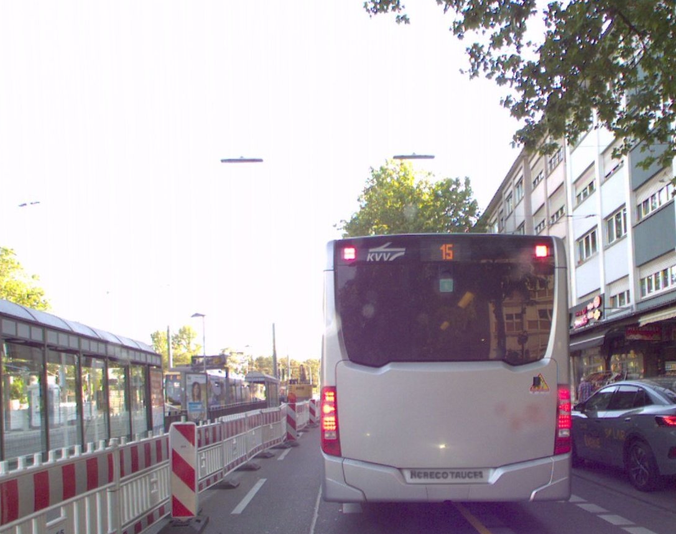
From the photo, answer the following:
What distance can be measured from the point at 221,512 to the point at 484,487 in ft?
11.0

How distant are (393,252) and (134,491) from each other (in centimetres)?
341

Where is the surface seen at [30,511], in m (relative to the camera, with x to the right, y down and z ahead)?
(-2.00, 1.57, 3.86)

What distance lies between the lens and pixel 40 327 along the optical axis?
32.4 feet

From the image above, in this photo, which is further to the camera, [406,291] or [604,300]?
[604,300]

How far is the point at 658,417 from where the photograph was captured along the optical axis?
300 inches

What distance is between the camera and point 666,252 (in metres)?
19.9

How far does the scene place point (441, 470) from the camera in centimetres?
560

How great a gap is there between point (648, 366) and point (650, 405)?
589 inches

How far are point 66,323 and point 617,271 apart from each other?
21.0 m

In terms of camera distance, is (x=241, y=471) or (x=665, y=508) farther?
(x=241, y=471)

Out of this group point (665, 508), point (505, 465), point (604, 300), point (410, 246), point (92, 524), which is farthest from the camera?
point (604, 300)

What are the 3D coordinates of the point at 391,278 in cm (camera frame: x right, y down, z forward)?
(56, 12, 611)

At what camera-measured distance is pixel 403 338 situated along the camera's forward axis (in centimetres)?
592

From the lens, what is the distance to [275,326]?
59.6 m

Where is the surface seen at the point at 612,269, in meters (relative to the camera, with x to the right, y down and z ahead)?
(11.54, 0.08, 24.86)

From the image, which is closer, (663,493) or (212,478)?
(663,493)

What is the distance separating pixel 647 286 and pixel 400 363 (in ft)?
61.7

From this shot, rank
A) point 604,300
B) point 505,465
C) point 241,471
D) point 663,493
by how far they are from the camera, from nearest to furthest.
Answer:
1. point 505,465
2. point 663,493
3. point 241,471
4. point 604,300

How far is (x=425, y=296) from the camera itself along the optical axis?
235 inches

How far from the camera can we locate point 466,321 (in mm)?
5860

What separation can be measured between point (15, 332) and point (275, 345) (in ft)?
166

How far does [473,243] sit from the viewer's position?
609 cm
